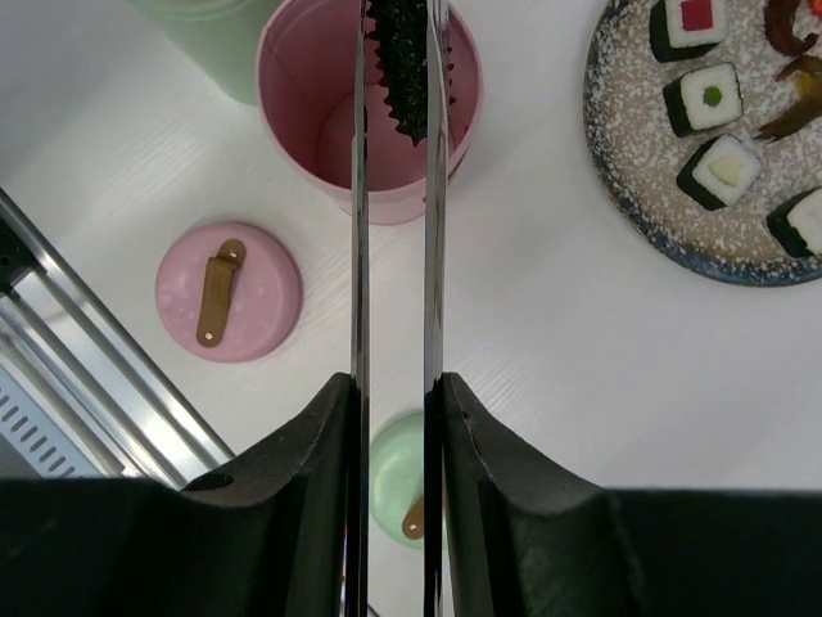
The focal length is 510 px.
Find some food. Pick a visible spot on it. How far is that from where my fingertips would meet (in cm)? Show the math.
Where the fingertips would meet: at (398, 381), depth ≈ 14.9 cm
Food: at (703, 99), depth ≈ 34.8 cm
Forward = object depth − fingertip depth = 34.8 − 14.9 = 19.9 cm
Right of the fingertips ≈ 20.8 cm
Down from the fingertips ≈ -16.9 cm
Distance = √(forward² + right² + down²) = √(19.9² + 20.8² + (-16.9)²) = 33.4 cm
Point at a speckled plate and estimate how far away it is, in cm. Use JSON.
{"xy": [726, 244], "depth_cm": 37.8}
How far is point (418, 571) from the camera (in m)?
0.411
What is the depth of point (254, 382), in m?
0.399
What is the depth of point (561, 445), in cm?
40.0
